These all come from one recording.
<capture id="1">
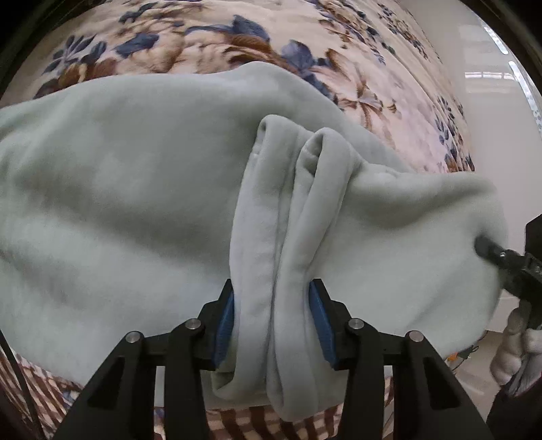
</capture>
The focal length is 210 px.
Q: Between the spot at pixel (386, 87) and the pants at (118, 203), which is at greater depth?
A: The spot at pixel (386, 87)
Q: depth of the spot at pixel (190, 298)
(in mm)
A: 104mm
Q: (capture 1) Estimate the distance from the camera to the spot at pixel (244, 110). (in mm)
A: 107mm
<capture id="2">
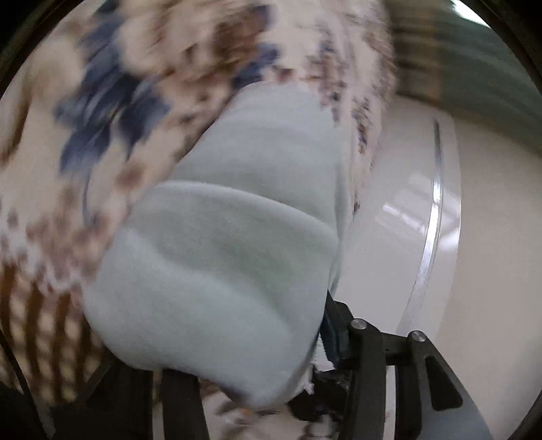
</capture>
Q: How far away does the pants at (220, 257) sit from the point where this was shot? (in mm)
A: 80mm
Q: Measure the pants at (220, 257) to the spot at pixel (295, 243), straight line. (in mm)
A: 33mm
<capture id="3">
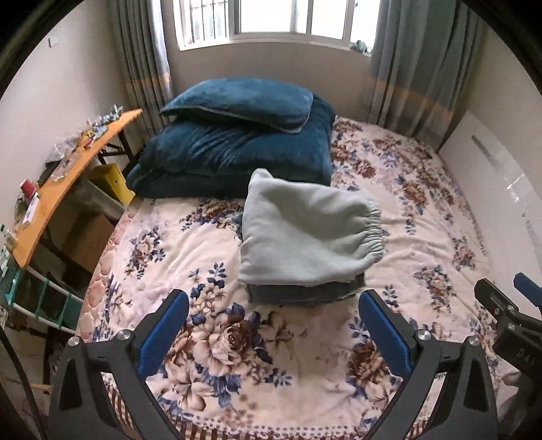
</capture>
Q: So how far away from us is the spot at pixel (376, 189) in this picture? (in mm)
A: 958mm
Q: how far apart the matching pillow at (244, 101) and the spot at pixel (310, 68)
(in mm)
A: 927mm
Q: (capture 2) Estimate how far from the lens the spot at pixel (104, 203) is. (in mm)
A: 115mm
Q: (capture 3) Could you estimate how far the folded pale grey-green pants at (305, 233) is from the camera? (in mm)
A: 527mm
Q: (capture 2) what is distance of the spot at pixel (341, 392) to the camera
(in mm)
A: 181mm
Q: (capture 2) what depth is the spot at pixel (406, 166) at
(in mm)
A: 762mm
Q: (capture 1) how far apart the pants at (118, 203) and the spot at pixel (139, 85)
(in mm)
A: 73mm
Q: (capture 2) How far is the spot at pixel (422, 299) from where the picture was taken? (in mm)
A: 511mm
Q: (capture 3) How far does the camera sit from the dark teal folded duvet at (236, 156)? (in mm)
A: 827mm
